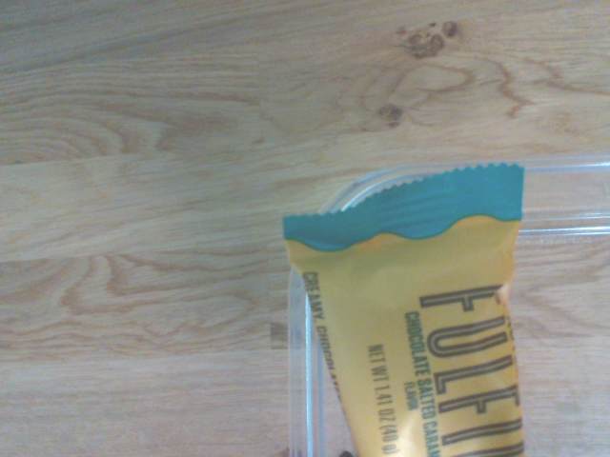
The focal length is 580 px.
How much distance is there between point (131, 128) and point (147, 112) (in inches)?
0.41

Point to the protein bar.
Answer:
[410,314]

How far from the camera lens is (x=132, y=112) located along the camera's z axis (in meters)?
0.27

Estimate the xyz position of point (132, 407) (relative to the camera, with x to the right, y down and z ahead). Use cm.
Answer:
(-8.0, 8.5, 26.8)

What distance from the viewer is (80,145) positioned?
0.27m

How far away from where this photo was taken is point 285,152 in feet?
0.84

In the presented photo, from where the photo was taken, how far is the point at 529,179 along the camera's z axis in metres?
0.24

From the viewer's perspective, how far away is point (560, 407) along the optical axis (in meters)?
0.24

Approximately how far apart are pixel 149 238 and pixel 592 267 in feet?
0.63

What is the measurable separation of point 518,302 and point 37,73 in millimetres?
240

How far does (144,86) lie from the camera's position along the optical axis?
267 millimetres

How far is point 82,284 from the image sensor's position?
270 mm

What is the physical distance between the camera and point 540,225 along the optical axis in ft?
0.80

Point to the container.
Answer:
(302,380)

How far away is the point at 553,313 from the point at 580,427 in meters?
0.05

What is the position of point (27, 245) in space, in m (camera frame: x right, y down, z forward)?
(-0.131, 0.010, 0.275)
